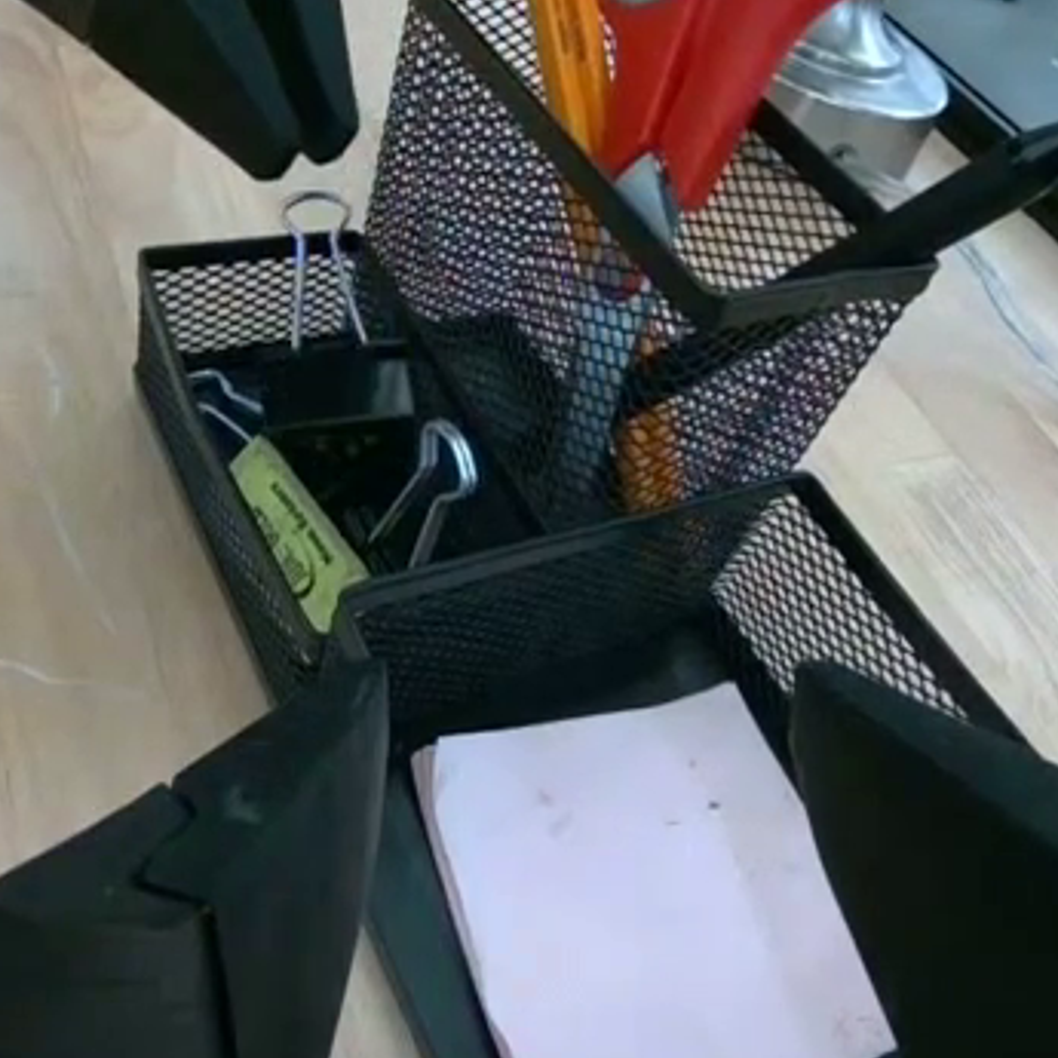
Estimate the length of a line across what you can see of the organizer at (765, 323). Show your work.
Real size ≈ 10.9 cm
Edges: (387, 120), (817, 431)
Size in pixels = √((817 − 387)² + (431 − 120)²) = 531 px
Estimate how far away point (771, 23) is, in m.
0.178
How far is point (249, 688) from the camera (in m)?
0.195
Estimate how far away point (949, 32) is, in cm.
332.0
